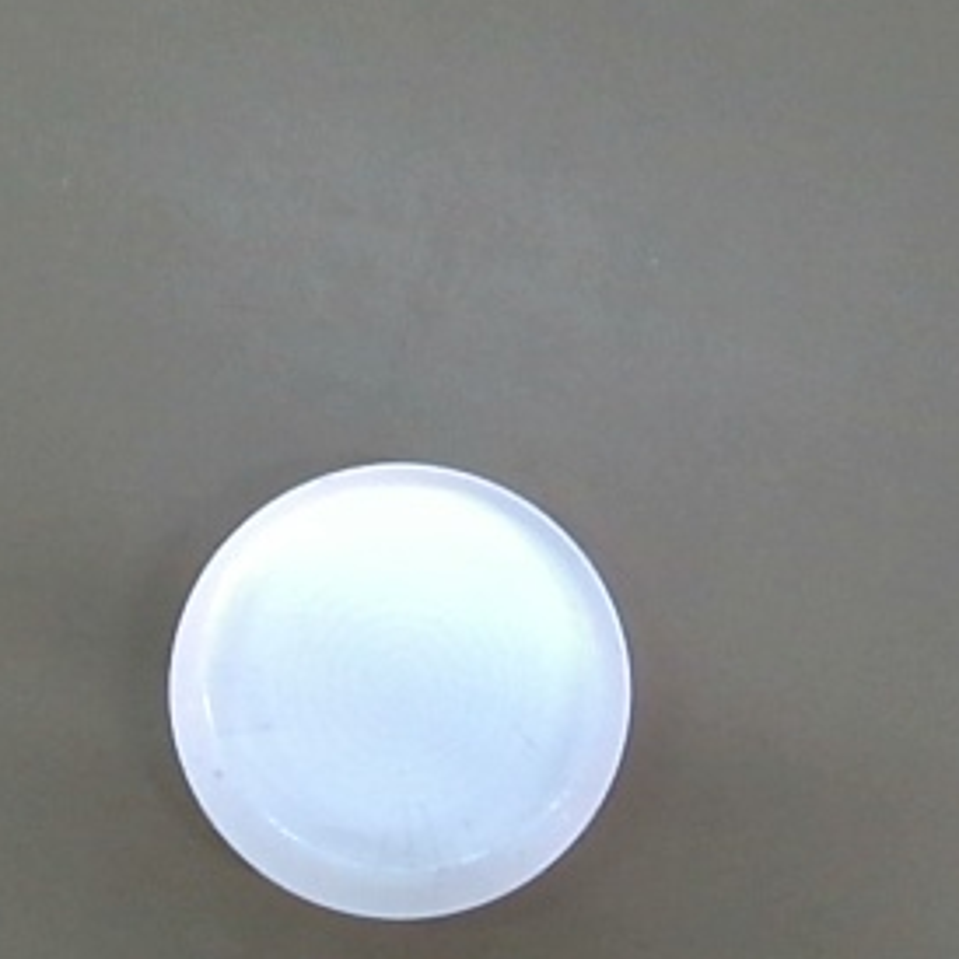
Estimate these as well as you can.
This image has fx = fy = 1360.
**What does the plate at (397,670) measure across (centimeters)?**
Approximately 18.5 cm.

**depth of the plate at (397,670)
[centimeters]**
55.8 cm.

